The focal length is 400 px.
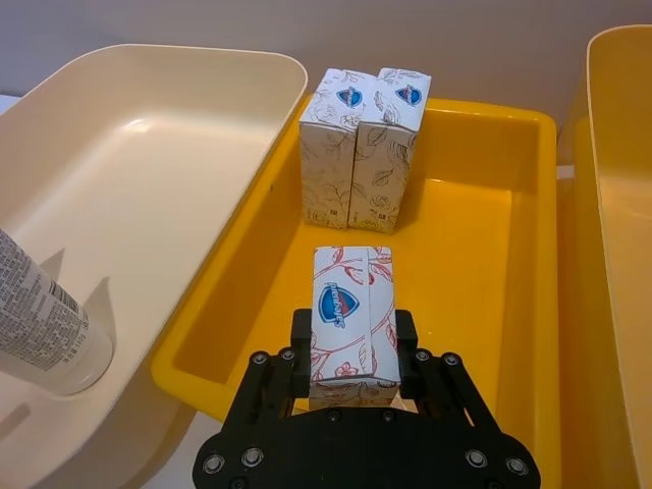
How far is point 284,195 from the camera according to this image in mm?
280

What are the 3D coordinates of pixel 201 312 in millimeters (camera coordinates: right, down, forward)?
(-65, 35, 205)

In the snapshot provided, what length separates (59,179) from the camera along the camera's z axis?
378 mm

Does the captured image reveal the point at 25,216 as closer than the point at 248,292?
No

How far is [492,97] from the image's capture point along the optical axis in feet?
1.033

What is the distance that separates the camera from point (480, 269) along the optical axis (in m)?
0.283

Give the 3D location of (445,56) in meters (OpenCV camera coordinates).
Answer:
(0.090, -0.143, 0.302)

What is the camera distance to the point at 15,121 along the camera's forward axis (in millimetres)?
341

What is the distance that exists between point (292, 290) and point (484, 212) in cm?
16.1

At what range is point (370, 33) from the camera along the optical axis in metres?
0.306

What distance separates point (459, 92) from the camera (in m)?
0.321

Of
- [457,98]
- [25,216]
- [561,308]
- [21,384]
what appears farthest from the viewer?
[25,216]

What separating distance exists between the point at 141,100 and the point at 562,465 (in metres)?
0.462

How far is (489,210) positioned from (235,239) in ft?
0.655

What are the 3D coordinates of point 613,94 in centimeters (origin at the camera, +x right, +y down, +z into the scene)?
(19.5, -10.2, 27.0)

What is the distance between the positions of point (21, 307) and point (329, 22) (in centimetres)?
28.1

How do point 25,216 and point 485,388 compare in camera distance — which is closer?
point 485,388

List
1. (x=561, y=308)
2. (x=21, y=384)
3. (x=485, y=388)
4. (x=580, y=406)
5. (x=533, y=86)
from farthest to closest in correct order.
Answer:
(x=533, y=86) → (x=21, y=384) → (x=485, y=388) → (x=561, y=308) → (x=580, y=406)

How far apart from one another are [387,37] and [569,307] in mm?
234

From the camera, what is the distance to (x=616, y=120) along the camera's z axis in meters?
0.283

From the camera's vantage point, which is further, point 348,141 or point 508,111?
point 508,111

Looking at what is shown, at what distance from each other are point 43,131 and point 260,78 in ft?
0.670

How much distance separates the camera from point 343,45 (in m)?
0.321
